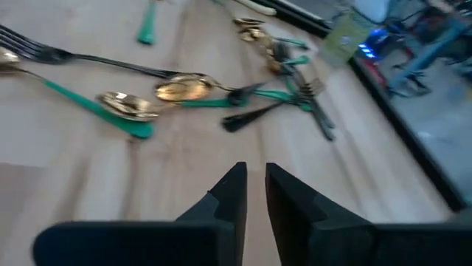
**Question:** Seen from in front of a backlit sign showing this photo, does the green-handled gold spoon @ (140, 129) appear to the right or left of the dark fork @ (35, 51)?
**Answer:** right

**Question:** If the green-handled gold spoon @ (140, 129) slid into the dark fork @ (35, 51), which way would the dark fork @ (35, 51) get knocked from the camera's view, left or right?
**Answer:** left

